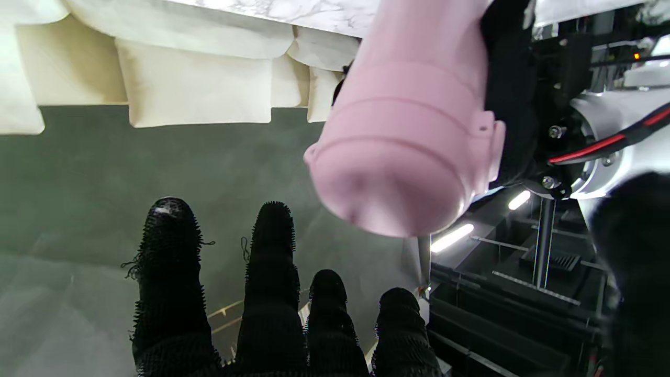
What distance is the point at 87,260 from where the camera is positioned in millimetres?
477

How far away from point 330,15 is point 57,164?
1.690ft

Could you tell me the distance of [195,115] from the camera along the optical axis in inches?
23.57

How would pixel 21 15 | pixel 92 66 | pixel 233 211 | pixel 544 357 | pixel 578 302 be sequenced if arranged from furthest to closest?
pixel 578 302, pixel 544 357, pixel 233 211, pixel 92 66, pixel 21 15

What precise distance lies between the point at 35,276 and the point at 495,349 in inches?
127.54

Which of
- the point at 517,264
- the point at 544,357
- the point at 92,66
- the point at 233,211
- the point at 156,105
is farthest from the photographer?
the point at 517,264

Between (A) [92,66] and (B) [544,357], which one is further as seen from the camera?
(B) [544,357]

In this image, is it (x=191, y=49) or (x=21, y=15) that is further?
(x=191, y=49)

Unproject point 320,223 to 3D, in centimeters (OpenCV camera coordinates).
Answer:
(-2.3, 10.2, 92.4)

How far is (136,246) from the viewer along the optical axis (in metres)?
0.542

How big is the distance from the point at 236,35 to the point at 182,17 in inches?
4.36

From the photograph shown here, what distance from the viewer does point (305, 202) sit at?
0.869 metres

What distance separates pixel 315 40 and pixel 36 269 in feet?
2.467

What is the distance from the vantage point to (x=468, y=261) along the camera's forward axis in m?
3.661

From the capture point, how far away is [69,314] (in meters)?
0.458

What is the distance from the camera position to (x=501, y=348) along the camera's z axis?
258.3 centimetres

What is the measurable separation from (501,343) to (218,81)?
316.6cm

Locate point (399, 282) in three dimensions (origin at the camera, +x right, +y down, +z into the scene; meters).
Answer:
(0.330, 0.415, 1.314)

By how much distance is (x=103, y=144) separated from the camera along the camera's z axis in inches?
19.27

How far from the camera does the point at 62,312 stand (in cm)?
45.0

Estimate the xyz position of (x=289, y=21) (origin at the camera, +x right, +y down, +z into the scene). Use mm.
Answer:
(-70, -314, 525)

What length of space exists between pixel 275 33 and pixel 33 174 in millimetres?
533

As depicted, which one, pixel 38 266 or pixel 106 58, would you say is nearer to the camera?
pixel 38 266
